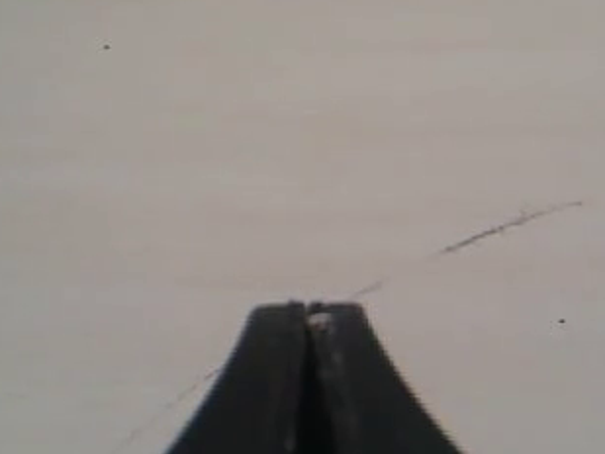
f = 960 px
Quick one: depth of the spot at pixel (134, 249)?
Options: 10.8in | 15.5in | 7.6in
15.5in

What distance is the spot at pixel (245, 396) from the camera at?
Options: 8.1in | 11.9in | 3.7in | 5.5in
3.7in

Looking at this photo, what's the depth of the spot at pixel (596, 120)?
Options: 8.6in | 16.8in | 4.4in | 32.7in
16.8in

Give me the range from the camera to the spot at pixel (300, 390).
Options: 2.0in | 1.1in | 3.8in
3.8in

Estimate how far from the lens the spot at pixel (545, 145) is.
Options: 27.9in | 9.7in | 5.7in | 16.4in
16.4in

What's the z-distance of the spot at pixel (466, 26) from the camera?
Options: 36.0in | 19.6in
19.6in

